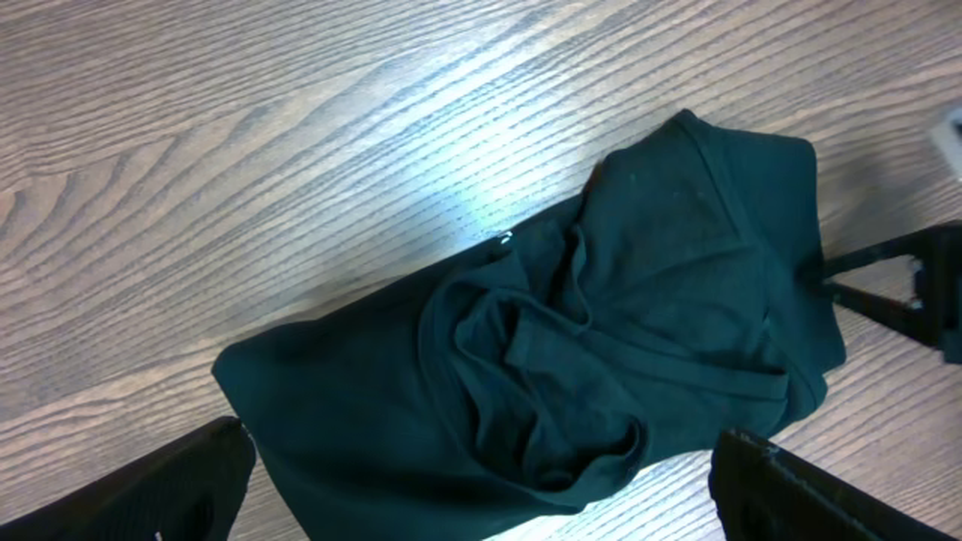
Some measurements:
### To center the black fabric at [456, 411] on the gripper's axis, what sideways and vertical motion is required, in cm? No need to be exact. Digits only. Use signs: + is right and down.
(-1, 11)

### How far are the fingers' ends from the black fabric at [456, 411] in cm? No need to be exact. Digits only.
17

